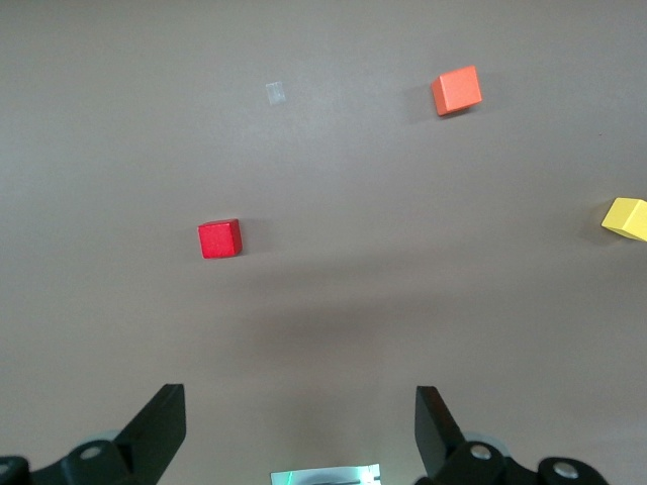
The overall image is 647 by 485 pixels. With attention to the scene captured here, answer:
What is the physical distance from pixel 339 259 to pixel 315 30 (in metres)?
0.34

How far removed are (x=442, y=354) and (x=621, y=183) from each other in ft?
1.25

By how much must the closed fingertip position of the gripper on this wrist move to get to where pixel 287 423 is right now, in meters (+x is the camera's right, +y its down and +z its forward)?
(-0.057, 0.243, 0.508)

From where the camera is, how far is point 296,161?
59.4cm

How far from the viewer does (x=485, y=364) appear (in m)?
0.65

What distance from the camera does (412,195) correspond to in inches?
23.66

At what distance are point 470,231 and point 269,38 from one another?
1.367 feet

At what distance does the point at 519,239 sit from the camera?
61.1 centimetres

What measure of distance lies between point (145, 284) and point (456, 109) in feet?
1.78

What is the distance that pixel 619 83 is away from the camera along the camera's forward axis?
1.863 feet

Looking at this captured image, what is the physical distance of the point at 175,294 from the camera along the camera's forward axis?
63.4 cm

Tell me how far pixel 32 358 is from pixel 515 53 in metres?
0.91

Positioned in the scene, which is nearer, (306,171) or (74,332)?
(306,171)

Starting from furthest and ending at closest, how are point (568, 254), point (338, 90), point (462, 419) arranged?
point (462, 419), point (568, 254), point (338, 90)

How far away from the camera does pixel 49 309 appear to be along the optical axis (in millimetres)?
641

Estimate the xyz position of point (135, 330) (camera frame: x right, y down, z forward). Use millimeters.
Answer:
(-316, 139, 646)

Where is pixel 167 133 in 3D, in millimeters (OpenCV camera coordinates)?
(-241, -171, 589)

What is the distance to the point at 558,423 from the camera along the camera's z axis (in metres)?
0.67

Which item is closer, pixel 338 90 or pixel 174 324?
pixel 338 90

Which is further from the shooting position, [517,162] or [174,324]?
[174,324]

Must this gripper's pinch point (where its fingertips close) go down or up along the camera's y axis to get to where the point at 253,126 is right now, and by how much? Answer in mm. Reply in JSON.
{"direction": "up", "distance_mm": 242}

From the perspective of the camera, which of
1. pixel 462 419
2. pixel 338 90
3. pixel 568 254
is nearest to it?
pixel 338 90

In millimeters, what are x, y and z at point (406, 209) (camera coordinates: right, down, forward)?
(124, -58, 605)

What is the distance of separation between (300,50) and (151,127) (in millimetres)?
252

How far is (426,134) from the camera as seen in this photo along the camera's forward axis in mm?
585

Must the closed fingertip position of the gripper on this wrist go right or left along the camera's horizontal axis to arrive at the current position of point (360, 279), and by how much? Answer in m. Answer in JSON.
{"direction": "right", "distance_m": 0.064}

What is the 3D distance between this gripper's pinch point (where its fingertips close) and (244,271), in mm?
477
